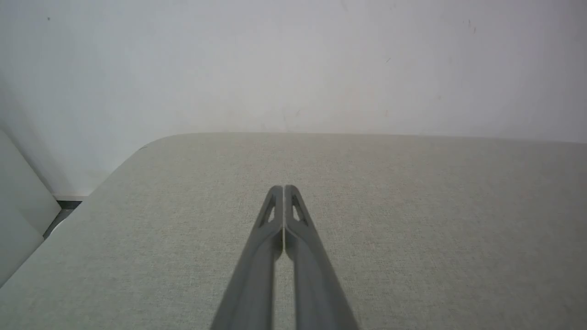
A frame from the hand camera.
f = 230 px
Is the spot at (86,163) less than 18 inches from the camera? no
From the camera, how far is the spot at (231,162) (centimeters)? 35
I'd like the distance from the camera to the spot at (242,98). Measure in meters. 0.57
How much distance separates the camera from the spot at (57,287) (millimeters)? 192
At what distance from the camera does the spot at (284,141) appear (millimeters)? 412
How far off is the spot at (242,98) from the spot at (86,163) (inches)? 22
